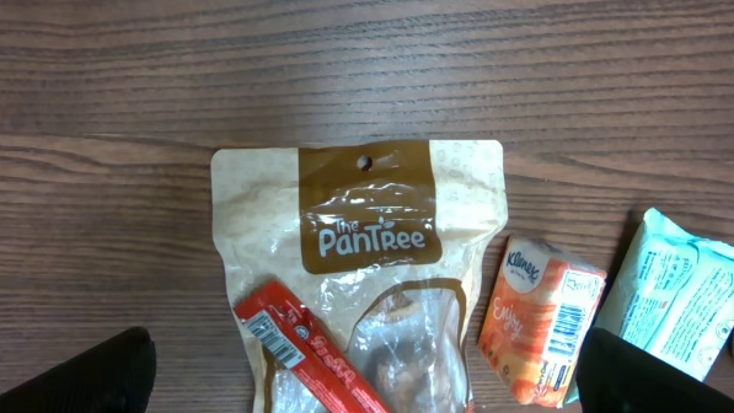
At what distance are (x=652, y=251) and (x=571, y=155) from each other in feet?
0.233

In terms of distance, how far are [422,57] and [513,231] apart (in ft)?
0.368

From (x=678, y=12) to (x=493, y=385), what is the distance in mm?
243

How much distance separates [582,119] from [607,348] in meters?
0.182

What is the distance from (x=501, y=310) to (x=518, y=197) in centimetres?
6.5

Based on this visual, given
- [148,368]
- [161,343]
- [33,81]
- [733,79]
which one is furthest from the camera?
[733,79]

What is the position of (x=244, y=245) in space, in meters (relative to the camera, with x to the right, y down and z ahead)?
(-0.060, 0.019, 0.194)

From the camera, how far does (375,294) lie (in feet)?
0.666

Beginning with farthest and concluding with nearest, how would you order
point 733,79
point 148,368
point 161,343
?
point 733,79, point 161,343, point 148,368

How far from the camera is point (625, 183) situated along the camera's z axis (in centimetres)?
24.0

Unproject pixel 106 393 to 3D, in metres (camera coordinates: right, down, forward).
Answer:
(-0.051, 0.037, 0.077)

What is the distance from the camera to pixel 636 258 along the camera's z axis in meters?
0.232

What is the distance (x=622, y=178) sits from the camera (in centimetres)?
23.9

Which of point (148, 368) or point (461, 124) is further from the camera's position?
point (461, 124)

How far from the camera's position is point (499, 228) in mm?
221

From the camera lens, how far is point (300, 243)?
195mm

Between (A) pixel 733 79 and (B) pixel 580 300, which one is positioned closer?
(B) pixel 580 300

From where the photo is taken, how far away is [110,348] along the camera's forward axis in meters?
0.079

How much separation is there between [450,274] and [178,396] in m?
0.169

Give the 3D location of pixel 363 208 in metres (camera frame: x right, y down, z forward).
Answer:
(-0.002, 0.001, 0.203)

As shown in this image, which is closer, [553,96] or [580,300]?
[580,300]

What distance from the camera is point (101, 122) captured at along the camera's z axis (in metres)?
0.192

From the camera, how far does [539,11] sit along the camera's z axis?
21.4cm
